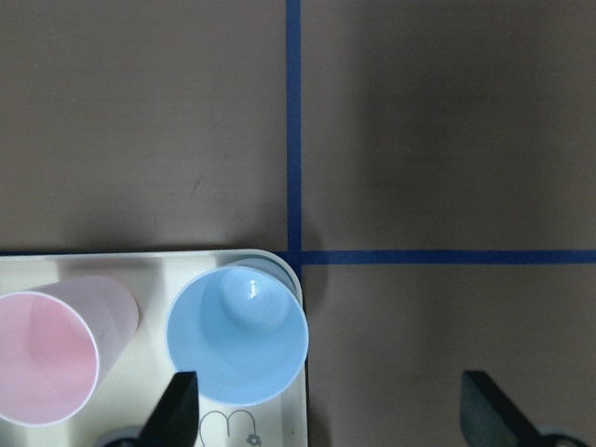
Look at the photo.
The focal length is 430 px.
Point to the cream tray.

x=94, y=264

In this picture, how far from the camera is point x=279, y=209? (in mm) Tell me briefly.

Roughly 307 millimetres.

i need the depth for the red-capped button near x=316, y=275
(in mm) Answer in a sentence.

I can't answer that: there isn't a red-capped button in the photo.

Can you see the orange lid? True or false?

False

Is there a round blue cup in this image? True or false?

True

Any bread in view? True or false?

False

